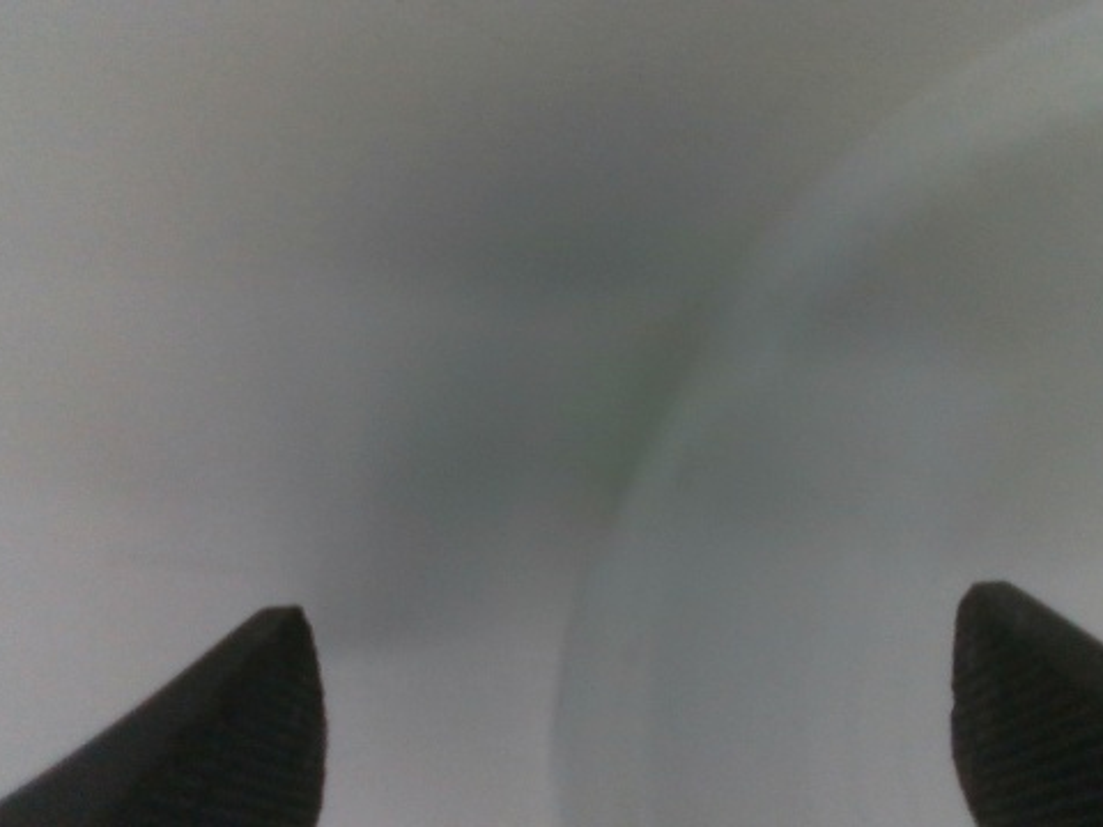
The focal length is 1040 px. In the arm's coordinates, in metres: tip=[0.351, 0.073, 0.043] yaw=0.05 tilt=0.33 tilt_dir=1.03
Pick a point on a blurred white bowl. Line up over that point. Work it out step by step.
Blurred white bowl: pixel (1023, 345)
Spot straight below the gripper: (616, 642)
Error right in the image ≈ 0.057 m
Error up in the image ≈ 0.036 m
Image right, in the arm's axes = (cos(yaw), sin(yaw)) = (cos(0.05), sin(0.05)) = (0.999, 0.050)
Image up, in the arm's axes = (-sin(yaw), cos(yaw)) = (-0.050, 0.999)
Move = error right * image right + error up * image up = 0.057 * (0.999, 0.050) + 0.036 * (-0.050, 0.999) = (0.055, 0.039) m
Target = tip + move = (0.351, 0.073) + (0.055, 0.039) = (0.406, 0.112) m
Length of the move = sqrt(0.055^2 + 0.039^2) = 0.067 m
Already lined up (within 0.02 m)? 0.067 >= 0.02, so no
